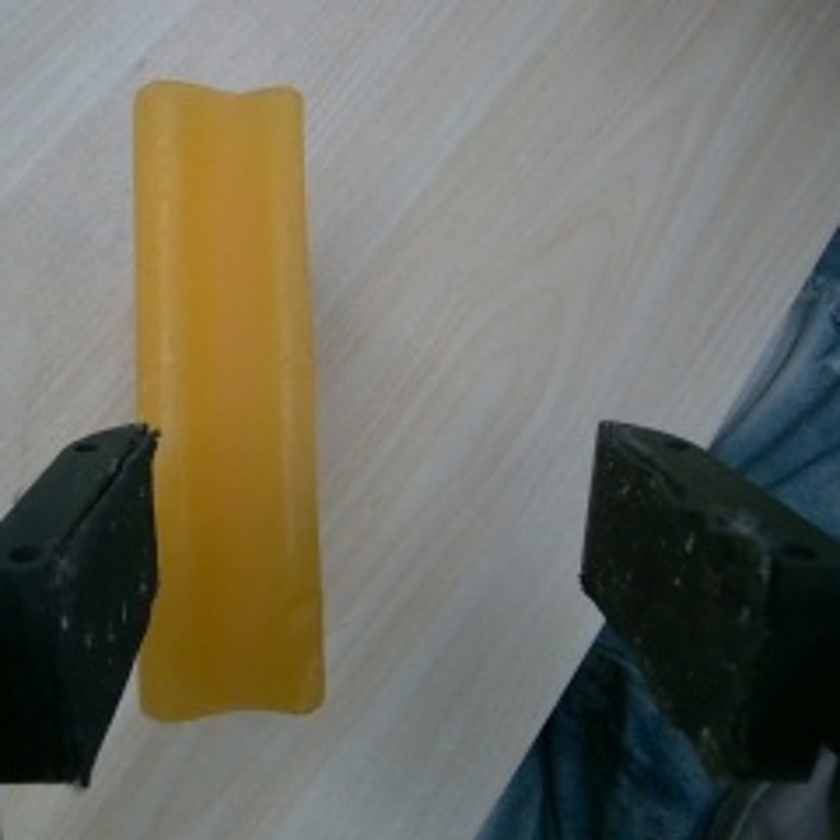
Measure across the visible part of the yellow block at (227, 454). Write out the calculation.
Real span ≈ 10.5 cm
Endpoints: (223, 91), (231, 707)
Apparent span = √((231 − 223)² + (707 − 91)²) = 616 px
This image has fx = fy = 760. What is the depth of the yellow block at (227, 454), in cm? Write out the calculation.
Distance = focal length × real span ÷ apparent span = 760 × 10.5 ÷ 616 = 13.0 cm
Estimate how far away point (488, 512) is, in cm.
20.3
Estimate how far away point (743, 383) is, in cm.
22.5
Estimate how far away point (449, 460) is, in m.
0.204
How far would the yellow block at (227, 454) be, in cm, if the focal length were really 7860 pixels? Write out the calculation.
Distance = focal length × real span ÷ apparent span = 7860 × 10.5 ÷ 616 = 134.0 cm
